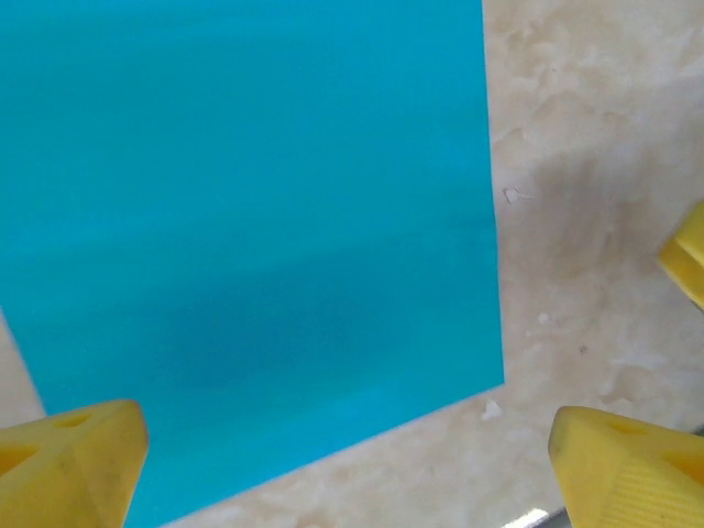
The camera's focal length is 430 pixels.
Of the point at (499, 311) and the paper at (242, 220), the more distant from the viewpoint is the point at (499, 311).
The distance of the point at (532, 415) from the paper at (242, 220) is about 0.200 m.
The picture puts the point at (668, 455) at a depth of 0.071 m.
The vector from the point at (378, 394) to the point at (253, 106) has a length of 0.136 m.
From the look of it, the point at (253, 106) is 0.152 m from the camera.
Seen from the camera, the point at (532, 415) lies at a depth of 0.249 m.
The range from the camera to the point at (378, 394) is 0.203 m.
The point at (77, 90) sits 0.132 m from the camera.
